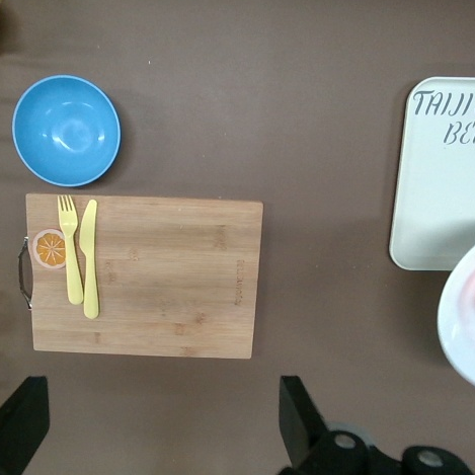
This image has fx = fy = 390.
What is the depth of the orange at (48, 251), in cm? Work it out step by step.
Actual size ≈ 5.5 cm
Edges: (48, 229), (48, 267)
Size in the image = 267 − 229 = 38 px
Depth = focal length × actual size ÷ size in the image = 390 × 5.5 ÷ 38 = 56.4 cm
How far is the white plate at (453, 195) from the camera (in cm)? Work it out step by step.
Actual size ≈ 26.7 cm
Edges: (450, 77), (450, 269)
Size in the image = 269 − 77 = 192 px
Depth = focal length × actual size ÷ size in the image = 390 × 26.7 ÷ 192 = 54.2 cm
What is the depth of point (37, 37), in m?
0.514
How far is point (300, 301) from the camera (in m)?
0.582
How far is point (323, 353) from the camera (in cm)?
59.7
